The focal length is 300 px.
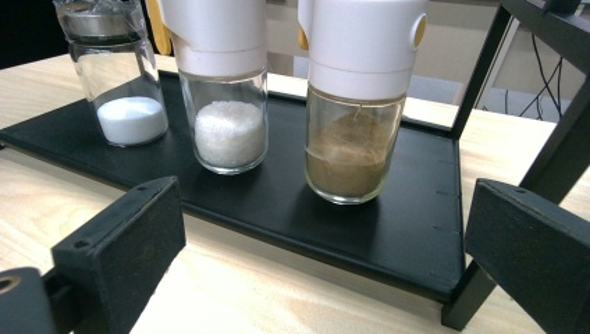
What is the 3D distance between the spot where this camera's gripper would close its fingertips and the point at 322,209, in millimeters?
103

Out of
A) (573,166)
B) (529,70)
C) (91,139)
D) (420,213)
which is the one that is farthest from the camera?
(529,70)

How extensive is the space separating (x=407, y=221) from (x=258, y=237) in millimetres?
100

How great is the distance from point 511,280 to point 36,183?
30.5cm

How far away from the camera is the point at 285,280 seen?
17.7 centimetres

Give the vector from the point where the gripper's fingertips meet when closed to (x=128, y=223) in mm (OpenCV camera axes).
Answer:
(-40, 4, -56)

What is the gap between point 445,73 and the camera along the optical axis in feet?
4.71

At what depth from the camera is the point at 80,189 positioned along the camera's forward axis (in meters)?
0.23

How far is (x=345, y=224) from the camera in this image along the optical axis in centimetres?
20.1

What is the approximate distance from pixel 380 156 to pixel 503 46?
146.3cm

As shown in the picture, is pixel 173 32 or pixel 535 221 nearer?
pixel 535 221

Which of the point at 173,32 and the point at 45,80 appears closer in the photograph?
the point at 173,32

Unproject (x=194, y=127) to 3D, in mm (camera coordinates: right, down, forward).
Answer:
(-73, -29, 219)

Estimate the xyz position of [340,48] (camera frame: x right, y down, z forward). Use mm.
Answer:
(23, -60, 152)

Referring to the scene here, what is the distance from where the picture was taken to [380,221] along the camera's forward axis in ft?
0.67

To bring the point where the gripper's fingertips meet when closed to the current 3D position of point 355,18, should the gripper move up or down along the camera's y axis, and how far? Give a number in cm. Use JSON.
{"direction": "up", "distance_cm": 7.7}

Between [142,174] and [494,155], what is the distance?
32.9 centimetres

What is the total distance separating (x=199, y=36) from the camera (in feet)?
0.56

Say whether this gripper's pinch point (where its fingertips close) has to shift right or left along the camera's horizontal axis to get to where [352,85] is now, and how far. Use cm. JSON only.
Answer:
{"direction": "right", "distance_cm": 2.2}

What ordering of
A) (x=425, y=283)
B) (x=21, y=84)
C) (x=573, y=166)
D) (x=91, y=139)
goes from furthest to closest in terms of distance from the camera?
(x=21, y=84) > (x=91, y=139) > (x=425, y=283) > (x=573, y=166)

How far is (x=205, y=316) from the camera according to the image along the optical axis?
0.516 ft

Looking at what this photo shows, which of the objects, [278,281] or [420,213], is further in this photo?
[420,213]

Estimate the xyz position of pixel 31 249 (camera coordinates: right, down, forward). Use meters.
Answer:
(-0.164, 0.052, 0.186)

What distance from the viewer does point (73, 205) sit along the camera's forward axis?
219mm

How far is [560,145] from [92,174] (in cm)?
27.6

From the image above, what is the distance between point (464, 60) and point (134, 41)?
151.3cm

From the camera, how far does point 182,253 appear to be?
0.618 feet
